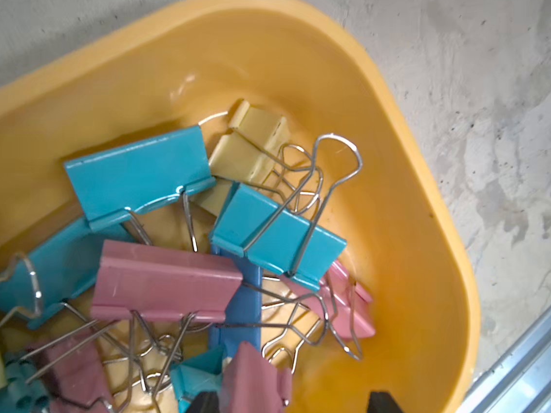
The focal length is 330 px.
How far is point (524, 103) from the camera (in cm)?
20.9
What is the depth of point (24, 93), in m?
0.08
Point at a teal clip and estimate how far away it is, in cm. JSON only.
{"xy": [134, 177], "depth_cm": 12.9}
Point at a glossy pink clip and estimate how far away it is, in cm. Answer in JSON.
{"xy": [345, 290], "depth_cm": 16.8}
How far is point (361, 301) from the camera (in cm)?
17.1
